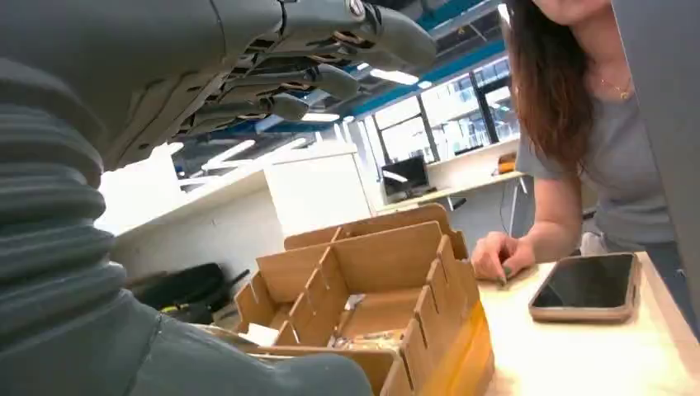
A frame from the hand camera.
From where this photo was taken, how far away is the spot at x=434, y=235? 258 millimeters
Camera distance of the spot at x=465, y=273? 259 millimeters
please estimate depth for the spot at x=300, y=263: 327 millimeters
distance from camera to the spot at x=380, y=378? 187 millimeters
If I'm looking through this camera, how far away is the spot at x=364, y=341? 255 millimeters
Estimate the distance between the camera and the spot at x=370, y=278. 294 millimeters
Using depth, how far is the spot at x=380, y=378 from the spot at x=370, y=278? 112 millimeters
